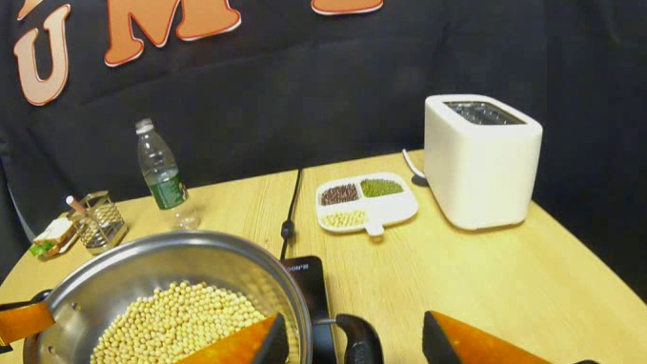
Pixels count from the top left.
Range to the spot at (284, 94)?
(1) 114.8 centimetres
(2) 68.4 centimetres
(2)
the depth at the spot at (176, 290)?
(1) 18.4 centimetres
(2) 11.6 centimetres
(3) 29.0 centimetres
(3)
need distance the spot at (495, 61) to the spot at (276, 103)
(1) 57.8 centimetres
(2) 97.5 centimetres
(1)
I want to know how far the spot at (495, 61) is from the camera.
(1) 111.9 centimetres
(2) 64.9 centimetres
(2)
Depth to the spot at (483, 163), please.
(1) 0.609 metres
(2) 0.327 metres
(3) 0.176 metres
(2)
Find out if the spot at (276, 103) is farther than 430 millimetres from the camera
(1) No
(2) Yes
(2)
